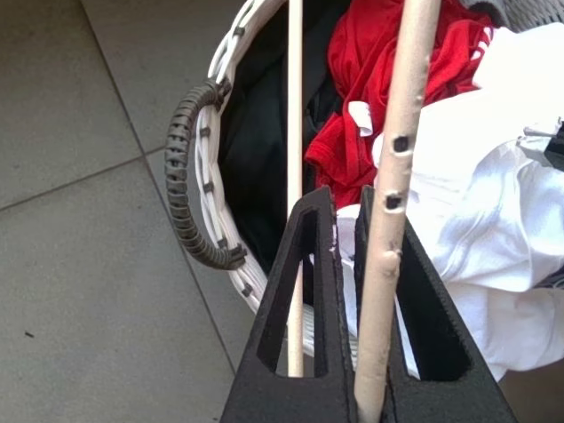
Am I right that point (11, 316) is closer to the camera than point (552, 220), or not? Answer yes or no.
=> no
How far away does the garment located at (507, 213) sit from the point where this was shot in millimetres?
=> 354 millimetres
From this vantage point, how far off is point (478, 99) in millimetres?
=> 387 millimetres
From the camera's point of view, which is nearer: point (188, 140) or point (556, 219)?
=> point (188, 140)
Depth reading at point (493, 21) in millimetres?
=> 508 millimetres
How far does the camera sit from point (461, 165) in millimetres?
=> 361 millimetres
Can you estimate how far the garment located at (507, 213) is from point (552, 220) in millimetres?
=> 53 millimetres
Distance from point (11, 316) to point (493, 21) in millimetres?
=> 595 millimetres
